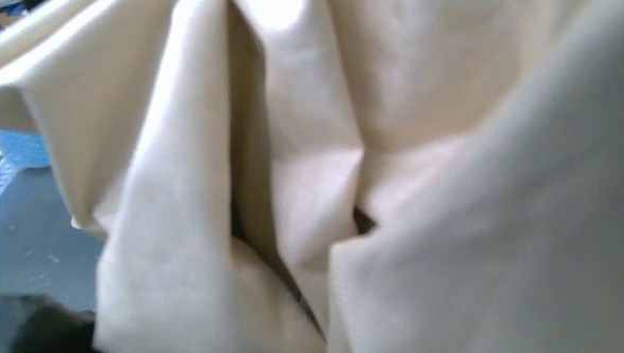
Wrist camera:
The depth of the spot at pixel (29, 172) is 0.70 m.
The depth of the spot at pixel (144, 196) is 0.06 m.
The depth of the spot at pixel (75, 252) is 0.57 m.
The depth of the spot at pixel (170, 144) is 0.06 m.
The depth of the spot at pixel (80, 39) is 0.07 m.
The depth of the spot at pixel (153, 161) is 0.06 m.
